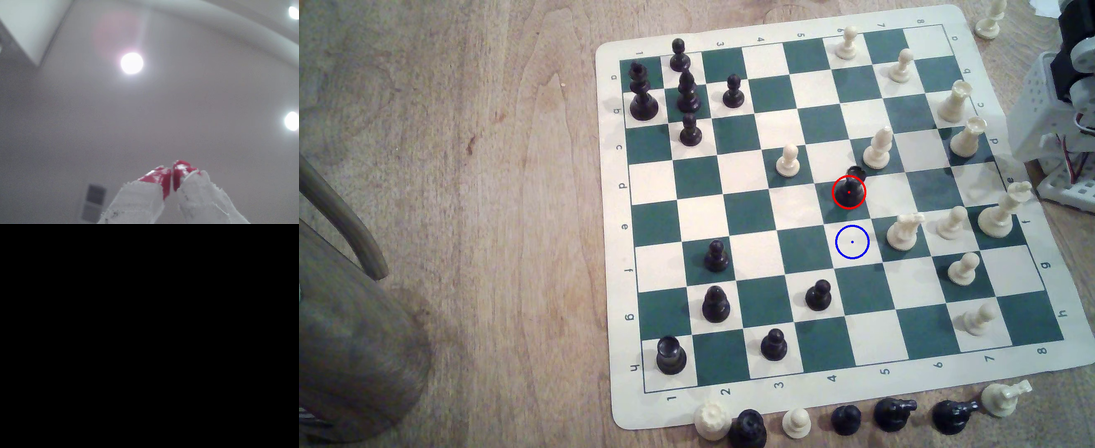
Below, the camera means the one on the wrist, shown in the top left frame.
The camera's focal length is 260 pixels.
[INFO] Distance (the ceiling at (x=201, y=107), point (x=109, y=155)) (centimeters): 47.1
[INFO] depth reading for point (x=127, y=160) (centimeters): 110.1
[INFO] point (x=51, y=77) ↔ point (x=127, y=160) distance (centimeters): 53.2
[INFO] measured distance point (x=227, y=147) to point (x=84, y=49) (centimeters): 82.4
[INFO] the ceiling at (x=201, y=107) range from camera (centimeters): 117.5
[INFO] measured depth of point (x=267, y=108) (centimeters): 120.5
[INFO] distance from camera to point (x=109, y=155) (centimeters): 109.8
